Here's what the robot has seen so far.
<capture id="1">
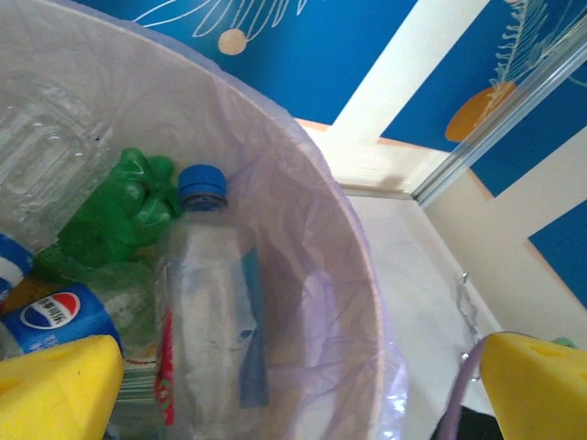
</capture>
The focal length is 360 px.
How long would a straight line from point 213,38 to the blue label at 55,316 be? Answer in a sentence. They're about 376 mm apart.
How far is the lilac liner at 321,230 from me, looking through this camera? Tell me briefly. Approximately 195 mm.
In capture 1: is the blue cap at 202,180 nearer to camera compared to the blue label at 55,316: no
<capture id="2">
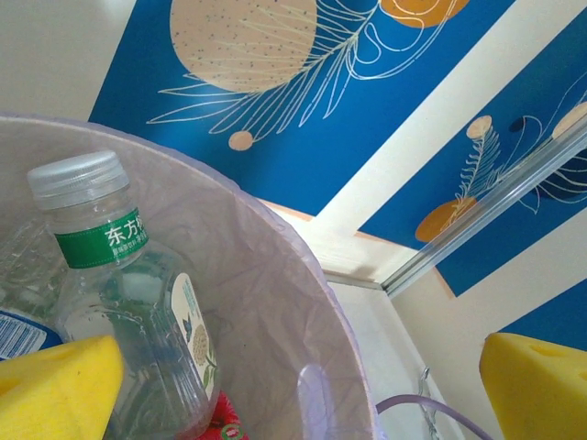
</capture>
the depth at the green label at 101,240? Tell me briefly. 171 mm, roughly.
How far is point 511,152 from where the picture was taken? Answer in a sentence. It's roughly 750 mm from the lens.
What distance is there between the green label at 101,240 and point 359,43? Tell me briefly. 425 mm
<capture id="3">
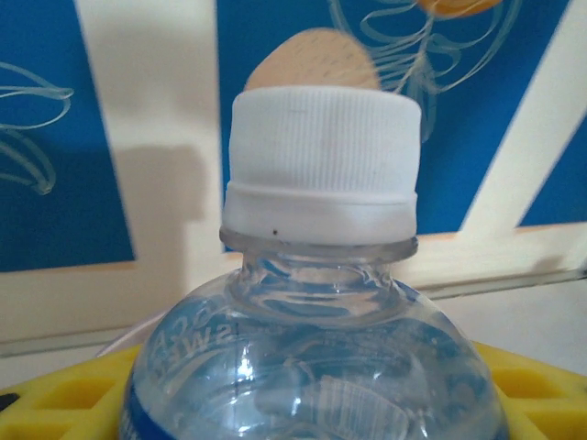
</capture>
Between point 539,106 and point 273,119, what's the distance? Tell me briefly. About 576 mm apart.
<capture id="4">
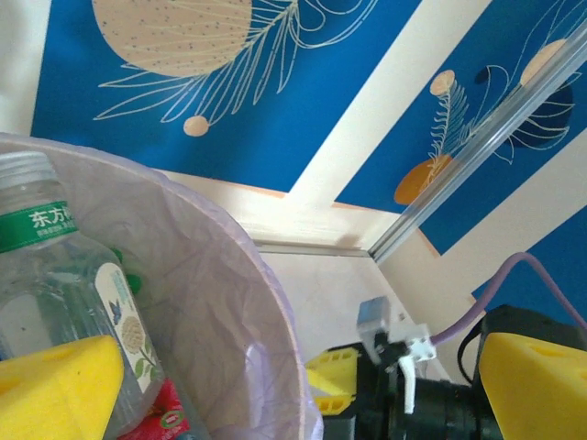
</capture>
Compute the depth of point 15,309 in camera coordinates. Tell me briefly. Approximately 179 mm.
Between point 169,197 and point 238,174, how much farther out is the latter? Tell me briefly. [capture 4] Looks like 362 mm.
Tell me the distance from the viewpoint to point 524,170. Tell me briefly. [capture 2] Maybe 794 mm.
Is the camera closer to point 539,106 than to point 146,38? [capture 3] no
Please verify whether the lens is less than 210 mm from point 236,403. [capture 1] yes
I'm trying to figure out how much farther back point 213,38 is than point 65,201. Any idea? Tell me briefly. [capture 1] Looks like 265 mm.
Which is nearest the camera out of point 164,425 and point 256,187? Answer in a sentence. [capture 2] It looks like point 164,425 is nearer.
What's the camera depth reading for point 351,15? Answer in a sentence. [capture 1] I'd estimate 480 mm.
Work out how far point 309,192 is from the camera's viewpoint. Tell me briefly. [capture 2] Estimated at 653 mm.
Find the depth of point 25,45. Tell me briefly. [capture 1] Around 181 mm.
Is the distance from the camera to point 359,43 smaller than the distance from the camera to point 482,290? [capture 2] yes
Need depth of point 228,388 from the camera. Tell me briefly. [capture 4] Somewhere near 252 mm.
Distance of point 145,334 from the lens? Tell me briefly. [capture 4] Estimated at 229 mm.
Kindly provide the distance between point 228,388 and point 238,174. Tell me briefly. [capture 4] approx 418 mm
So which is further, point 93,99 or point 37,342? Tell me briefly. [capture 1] point 93,99
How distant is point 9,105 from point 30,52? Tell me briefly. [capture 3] Roughly 62 mm in a straight line.
